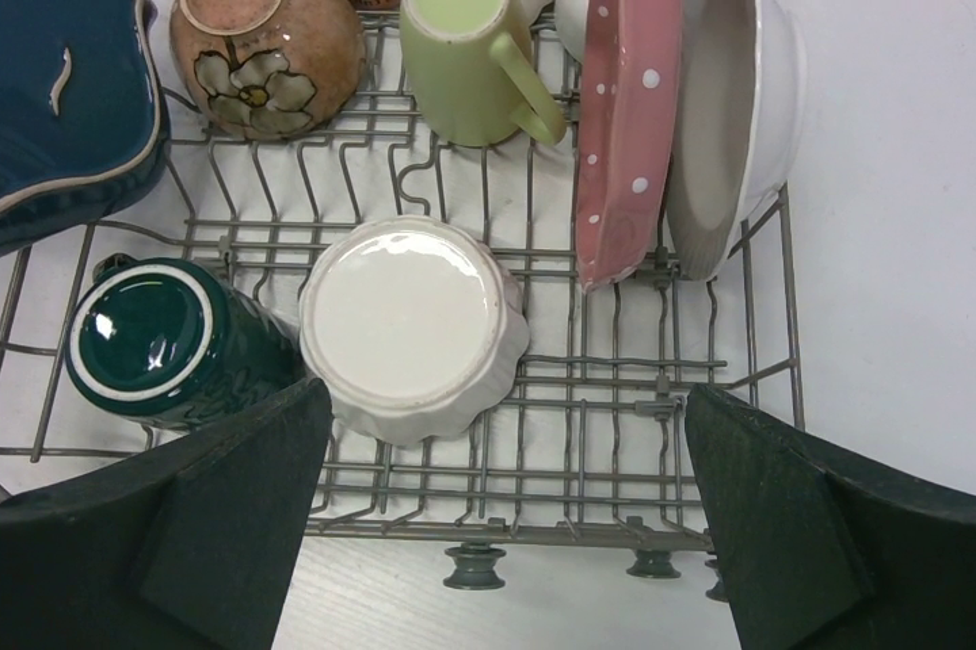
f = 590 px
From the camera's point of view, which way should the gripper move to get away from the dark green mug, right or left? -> Right
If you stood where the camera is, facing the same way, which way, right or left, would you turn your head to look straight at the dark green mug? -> Left
